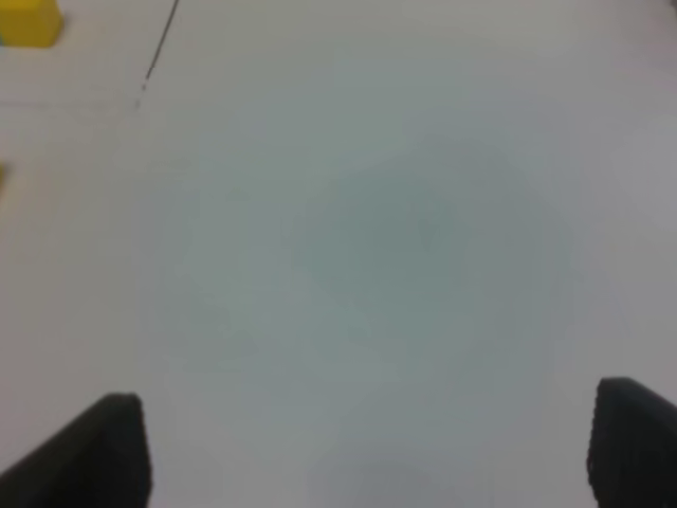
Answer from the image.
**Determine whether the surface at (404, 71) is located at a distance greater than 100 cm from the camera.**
No.

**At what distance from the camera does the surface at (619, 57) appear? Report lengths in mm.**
582 mm.

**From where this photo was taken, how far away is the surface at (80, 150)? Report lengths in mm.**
472 mm.

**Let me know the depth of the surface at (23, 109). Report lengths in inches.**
19.5 in.

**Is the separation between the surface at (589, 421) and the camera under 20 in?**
Yes.

